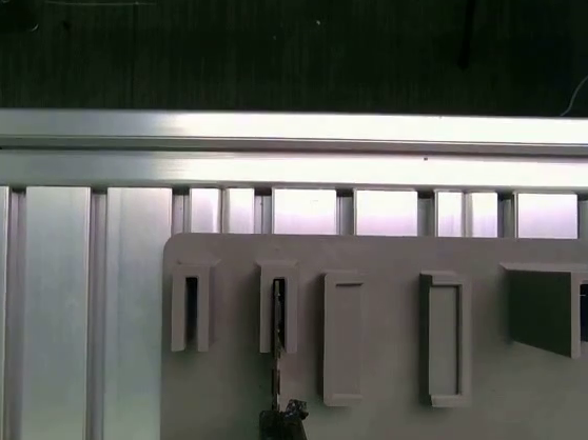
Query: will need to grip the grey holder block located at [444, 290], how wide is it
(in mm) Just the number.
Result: 21
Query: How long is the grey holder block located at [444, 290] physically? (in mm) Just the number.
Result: 59
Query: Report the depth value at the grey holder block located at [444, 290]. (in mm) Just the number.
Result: 186
